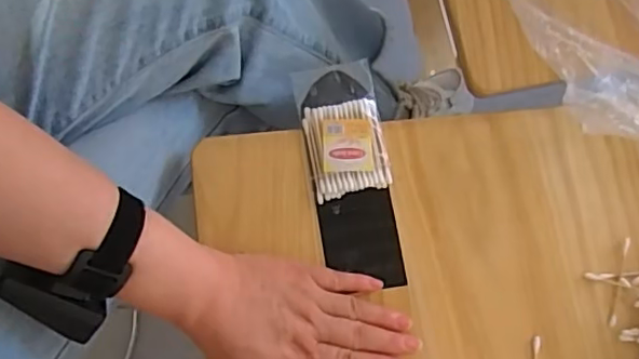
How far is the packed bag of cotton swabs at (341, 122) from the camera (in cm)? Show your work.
Edge pixels: (328, 66), (354, 192)
True size ≈ 10.1 cm
Size in the image = √((354 − 328)² + (192 − 66)²) = 129 px
Focal length ≈ 620 px
Distance = focal length × true size / size in the image = 620 × 10.1 / 129 = 48.5 cm
